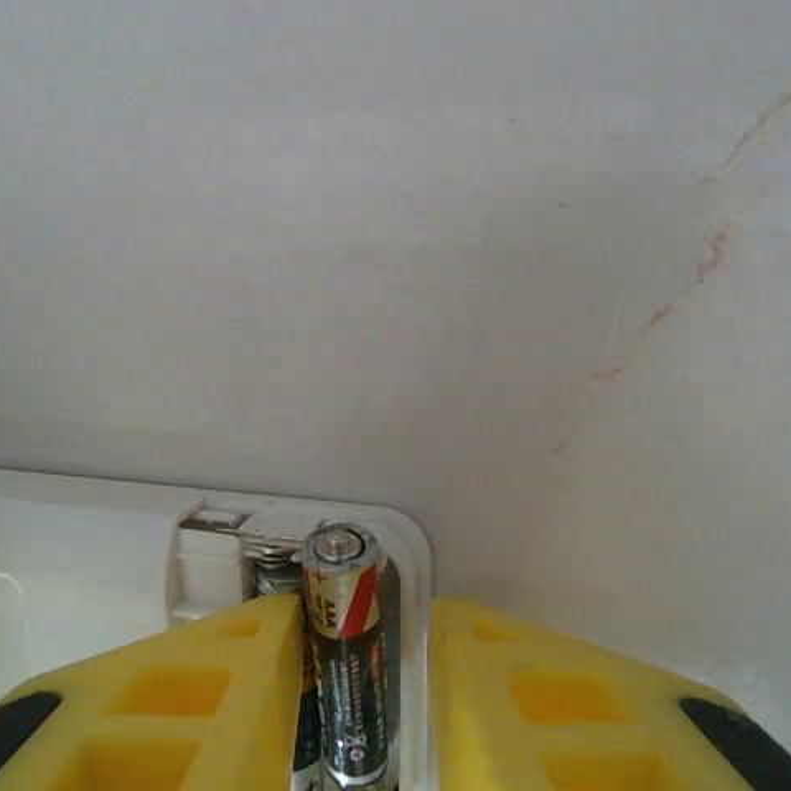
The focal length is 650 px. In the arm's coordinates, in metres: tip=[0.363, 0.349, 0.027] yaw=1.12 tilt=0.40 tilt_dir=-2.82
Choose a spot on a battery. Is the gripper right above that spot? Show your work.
Battery: pixel (340, 552)
Spot straight below the gripper: (367, 627)
Offset right in the image ~ 0.000 m
Offset up in the image ~ 0.017 m
Image right, in the arm's axes = (cos(yaw), sin(yaw)) = (cos(1.12), sin(1.12)) = (0.436, 0.900)
Image up, in the arm's axes = (-sin(yaw), cos(yaw)) = (-0.900, 0.436)
Move = offset right * image right + offset up * image up = 0.000 * (0.436, 0.900) + 0.017 * (-0.900, 0.436) = (-0.015, 0.007) m
New position = tip + move = (0.363, 0.349) + (-0.015, 0.007) = (0.348, 0.356) m
Distance to move = sqrt((-0.015)**2 + 0.007**2) = 0.017 m
Lined up (within 0.02 m)? 0.017 < 0.02, so yes
